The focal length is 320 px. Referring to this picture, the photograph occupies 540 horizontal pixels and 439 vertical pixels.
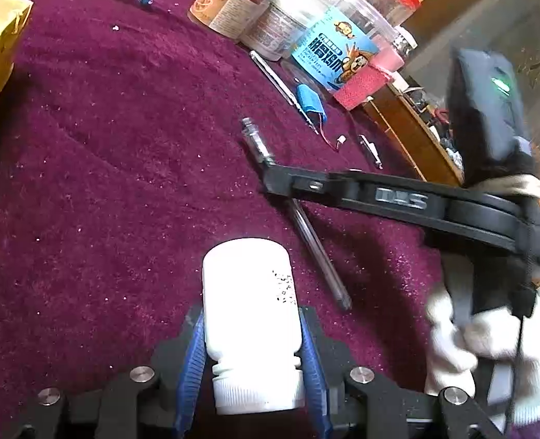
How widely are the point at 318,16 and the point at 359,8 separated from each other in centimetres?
6.1

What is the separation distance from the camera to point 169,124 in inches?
7.36

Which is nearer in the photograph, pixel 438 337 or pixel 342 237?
pixel 438 337

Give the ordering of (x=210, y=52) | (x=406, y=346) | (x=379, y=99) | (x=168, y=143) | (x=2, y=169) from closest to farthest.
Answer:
(x=2, y=169), (x=168, y=143), (x=406, y=346), (x=210, y=52), (x=379, y=99)

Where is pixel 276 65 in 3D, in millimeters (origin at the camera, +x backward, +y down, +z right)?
(-423, -221, 12)

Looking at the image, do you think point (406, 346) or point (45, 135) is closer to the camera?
point (45, 135)

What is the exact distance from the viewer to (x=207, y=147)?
20.1 centimetres

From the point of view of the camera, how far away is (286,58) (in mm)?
431

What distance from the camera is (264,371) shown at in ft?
0.299

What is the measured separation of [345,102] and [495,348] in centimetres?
46.2

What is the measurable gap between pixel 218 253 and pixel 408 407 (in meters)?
0.083

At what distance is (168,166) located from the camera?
166 millimetres

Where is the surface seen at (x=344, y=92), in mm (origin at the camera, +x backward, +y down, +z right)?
(-495, -212, 126)

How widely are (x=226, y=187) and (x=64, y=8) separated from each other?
0.212 meters

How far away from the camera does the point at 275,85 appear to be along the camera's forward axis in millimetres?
360

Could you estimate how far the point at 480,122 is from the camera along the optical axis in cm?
12.2

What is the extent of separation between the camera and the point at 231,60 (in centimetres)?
32.4
